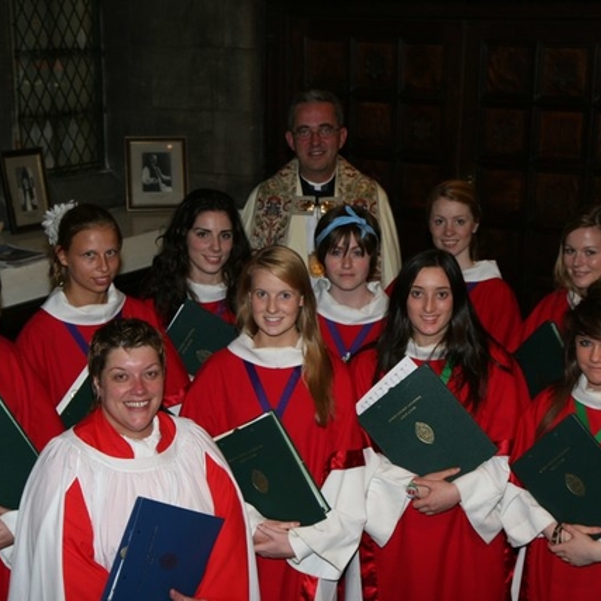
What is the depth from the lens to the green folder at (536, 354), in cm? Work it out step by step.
Edge pixels: (535, 329), (556, 382)
Physical size parallel to the image plane ~ 22.0 cm
Size in the image = sqrt((556 - 535)**2 + (382 - 329)**2) = 57 px
Focal length ~ 1080 px
Distance = focal length * physical size / size in the image = 1080 * 22.0 / 57 = 416.8 cm
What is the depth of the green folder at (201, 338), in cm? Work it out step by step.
Edge pixels: (185, 369), (234, 324)
Physical size parallel to the image plane ~ 26.1 cm
Size in the image = sqrt((234 - 185)**2 + (369 - 324)**2) = 67 px
Distance = focal length * physical size / size in the image = 1080 * 26.1 / 67 = 420.7 cm
